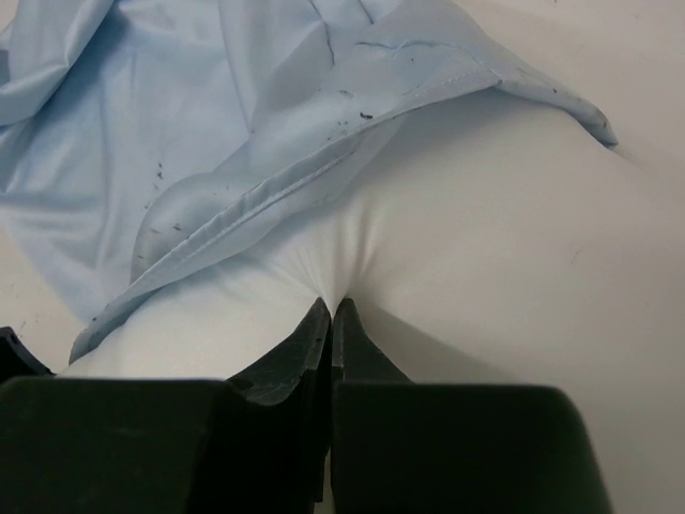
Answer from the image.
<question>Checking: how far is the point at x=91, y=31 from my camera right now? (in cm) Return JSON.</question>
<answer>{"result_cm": 37.9}</answer>
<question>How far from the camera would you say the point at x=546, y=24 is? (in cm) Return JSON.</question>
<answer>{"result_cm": 28.4}</answer>
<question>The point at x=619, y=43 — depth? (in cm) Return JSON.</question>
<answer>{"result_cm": 27.0}</answer>
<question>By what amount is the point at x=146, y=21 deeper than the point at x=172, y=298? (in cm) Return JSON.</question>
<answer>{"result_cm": 16.8}</answer>
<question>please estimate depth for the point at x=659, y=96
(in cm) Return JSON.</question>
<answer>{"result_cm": 26.2}</answer>
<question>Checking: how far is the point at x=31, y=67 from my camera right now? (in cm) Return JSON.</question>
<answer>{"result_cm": 38.8}</answer>
